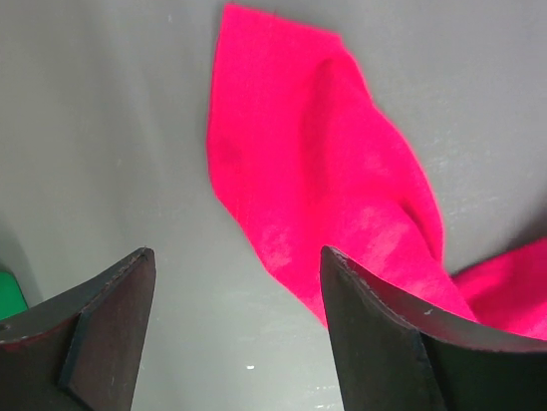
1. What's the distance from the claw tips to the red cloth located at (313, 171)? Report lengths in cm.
6.5 cm
